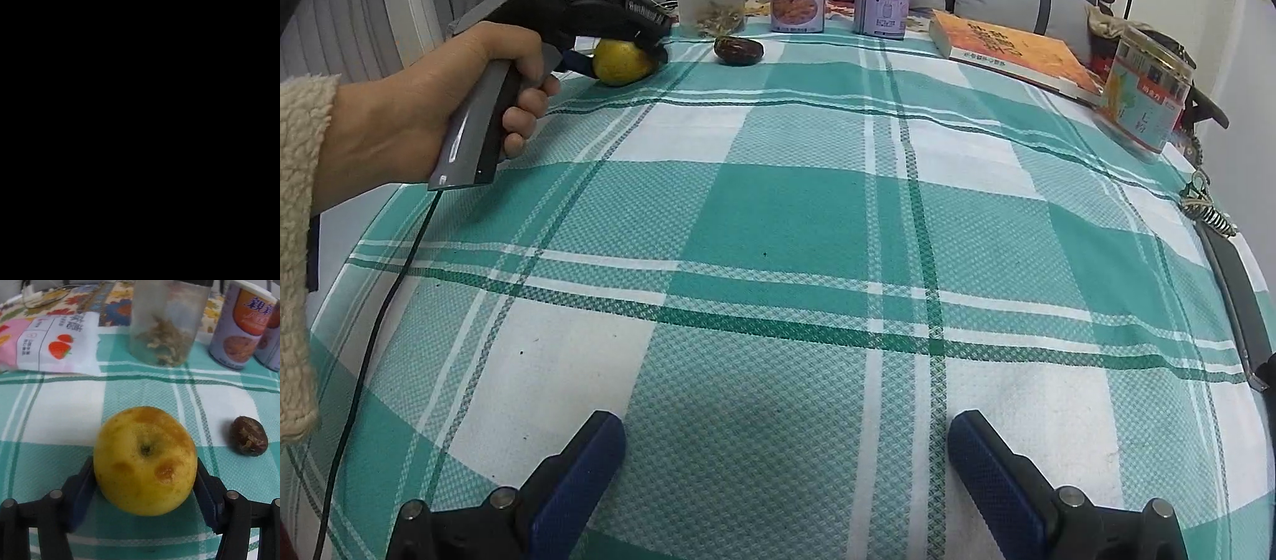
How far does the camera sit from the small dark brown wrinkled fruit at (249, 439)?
125 mm
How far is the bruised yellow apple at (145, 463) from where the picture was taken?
82 mm
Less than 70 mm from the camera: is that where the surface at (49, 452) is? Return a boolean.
false
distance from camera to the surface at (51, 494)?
73 mm
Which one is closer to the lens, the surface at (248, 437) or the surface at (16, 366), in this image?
the surface at (248, 437)
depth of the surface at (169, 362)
198 mm
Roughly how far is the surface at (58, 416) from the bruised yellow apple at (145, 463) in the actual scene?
108 mm
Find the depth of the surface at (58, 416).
151 mm
